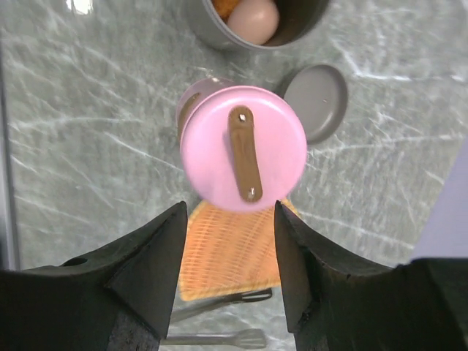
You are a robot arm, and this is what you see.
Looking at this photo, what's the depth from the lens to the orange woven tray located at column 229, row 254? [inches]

Approx. 18.5 inches

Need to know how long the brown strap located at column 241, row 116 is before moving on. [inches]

Approx. 3.2 inches

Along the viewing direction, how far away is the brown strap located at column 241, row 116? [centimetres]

Approx. 22.3 centimetres

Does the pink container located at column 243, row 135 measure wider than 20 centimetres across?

No

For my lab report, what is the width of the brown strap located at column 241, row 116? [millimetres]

Approx. 18 millimetres

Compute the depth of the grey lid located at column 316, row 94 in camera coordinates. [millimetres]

Approx. 406 millimetres

